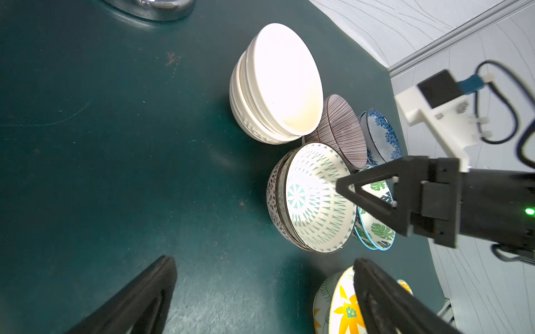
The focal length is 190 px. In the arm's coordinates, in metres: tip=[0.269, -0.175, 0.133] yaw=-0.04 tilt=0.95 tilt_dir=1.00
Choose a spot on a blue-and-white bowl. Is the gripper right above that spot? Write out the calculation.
Blue-and-white bowl: pixel (381, 135)
Where the gripper would land: (196, 247)
Gap right in the picture ≈ 0.324 m
Gap up in the picture ≈ 0.181 m
Picture right, in the arm's axes = (cos(yaw), sin(yaw)) = (cos(-0.04), sin(-0.04)) = (0.999, -0.040)
Picture up, in the arm's axes = (-sin(yaw), cos(yaw)) = (0.040, 0.999)
Move = gap right · picture right + gap up · picture up = 0.324 · (0.999, -0.040) + 0.181 · (0.040, 0.999) = (0.331, 0.168) m
Target = tip + move = (0.269, -0.175) + (0.331, 0.168) = (0.600, -0.007) m
Length of the move = √(0.331² + 0.168²) = 0.371 m
Lined up (within 0.02 m)? 0.371 ≥ 0.02, so no
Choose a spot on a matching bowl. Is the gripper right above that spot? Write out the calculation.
Matching bowl: pixel (270, 199)
Where the gripper would land: (196, 247)
Gap right in the picture ≈ 0.066 m
Gap up in the picture ≈ 0.047 m
Picture right, in the arm's axes = (cos(yaw), sin(yaw)) = (cos(-0.04), sin(-0.04)) = (0.999, -0.040)
Picture up, in the arm's axes = (-sin(yaw), cos(yaw)) = (0.040, 0.999)
Move = gap right · picture right + gap up · picture up = 0.066 · (0.999, -0.040) + 0.047 · (0.040, 0.999) = (0.068, 0.044) m
Target = tip + move = (0.269, -0.175) + (0.068, 0.044) = (0.337, -0.131) m
Length of the move = √(0.068² + 0.044²) = 0.081 m
Lined up (within 0.02 m)? 0.081 ≥ 0.02, so no
